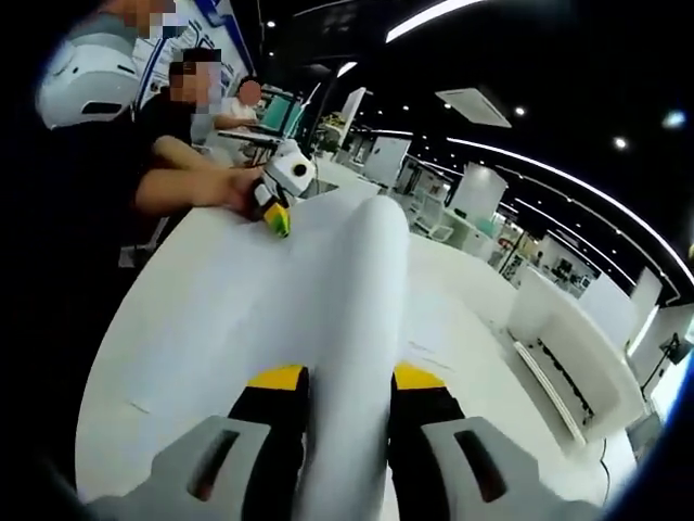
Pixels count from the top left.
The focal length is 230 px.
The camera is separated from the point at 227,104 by 139.5 cm.
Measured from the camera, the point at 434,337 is 29.6 cm away.
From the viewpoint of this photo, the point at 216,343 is 16.2 cm away.
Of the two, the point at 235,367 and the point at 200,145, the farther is the point at 200,145.
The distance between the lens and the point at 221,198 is 37.2 cm.
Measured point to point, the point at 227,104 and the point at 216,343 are 208.6 cm apart.
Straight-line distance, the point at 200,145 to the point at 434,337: 217.1 cm.
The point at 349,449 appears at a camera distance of 6.9 cm.
